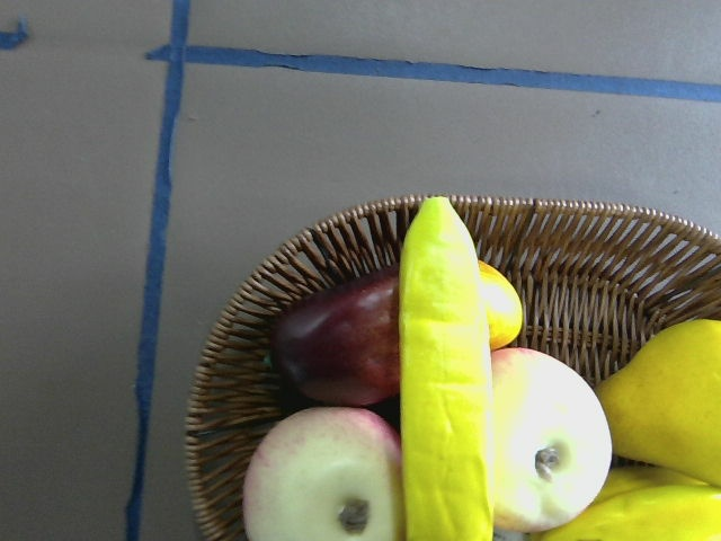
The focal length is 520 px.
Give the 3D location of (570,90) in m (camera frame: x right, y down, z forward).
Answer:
(0.121, -0.103, 0.302)

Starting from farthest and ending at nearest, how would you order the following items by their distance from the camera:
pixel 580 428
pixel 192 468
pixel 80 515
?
pixel 80 515
pixel 192 468
pixel 580 428

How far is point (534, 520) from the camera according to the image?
0.212 metres

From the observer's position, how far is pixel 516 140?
11.83 inches

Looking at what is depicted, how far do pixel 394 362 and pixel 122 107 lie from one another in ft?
0.692

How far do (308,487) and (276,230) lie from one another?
141 mm

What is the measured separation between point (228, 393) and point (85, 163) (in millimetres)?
155

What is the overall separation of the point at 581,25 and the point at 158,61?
246 millimetres

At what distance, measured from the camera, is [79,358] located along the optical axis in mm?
291

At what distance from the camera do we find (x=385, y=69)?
0.300 meters

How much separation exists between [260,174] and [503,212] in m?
0.136

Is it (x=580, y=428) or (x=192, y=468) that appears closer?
(x=580, y=428)

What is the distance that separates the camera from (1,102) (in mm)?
294

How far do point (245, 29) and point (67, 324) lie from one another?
0.639 feet

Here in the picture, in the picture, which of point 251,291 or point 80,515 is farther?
point 80,515

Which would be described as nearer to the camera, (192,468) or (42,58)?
(192,468)

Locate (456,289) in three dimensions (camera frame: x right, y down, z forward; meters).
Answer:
(0.037, 0.008, 0.203)

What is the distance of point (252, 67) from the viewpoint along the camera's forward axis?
29.8cm

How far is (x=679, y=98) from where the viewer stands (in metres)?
0.304

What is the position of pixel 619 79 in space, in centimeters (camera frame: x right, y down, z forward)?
(15.0, -11.0, 30.3)

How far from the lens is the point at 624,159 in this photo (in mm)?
302

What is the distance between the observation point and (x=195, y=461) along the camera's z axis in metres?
0.246

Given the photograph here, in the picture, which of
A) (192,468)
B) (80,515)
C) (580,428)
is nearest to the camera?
(580,428)
